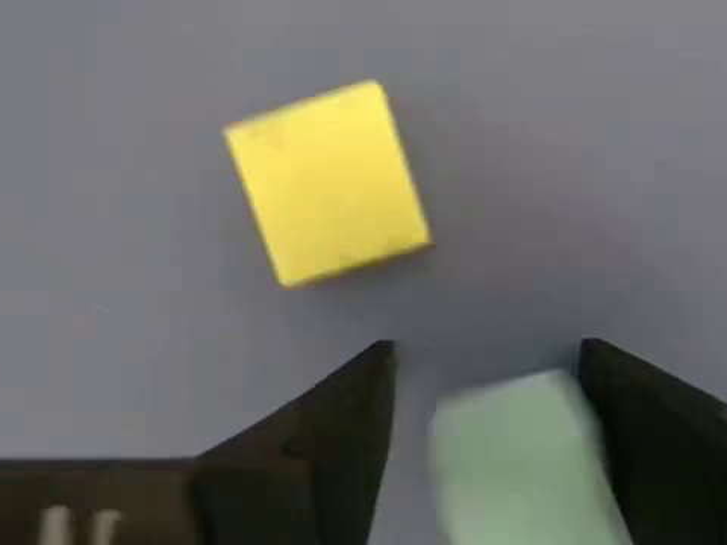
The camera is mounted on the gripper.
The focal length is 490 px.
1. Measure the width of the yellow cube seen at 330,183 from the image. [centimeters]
3.1 cm
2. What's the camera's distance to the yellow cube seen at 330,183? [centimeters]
9.1 cm
